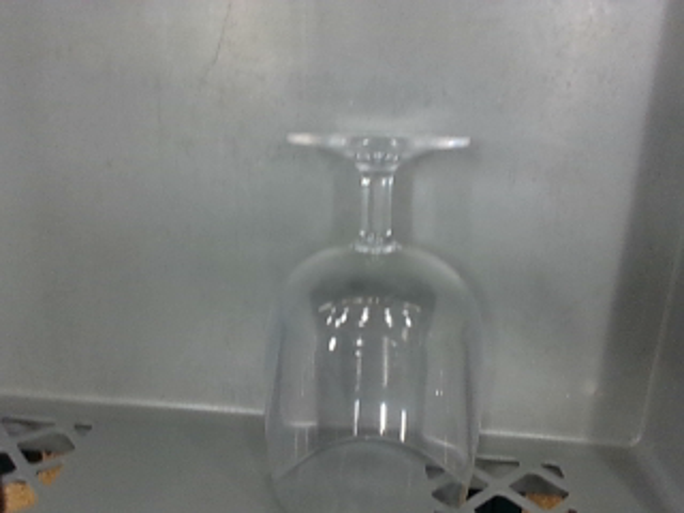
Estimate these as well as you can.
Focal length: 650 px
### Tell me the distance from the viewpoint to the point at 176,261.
~29.5 cm

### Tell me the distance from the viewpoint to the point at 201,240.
~29.2 cm

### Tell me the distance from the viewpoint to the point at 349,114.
~27.4 cm

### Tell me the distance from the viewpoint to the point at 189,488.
~26.5 cm

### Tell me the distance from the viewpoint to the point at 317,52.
~26.8 cm

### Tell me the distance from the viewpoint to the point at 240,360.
~30.7 cm

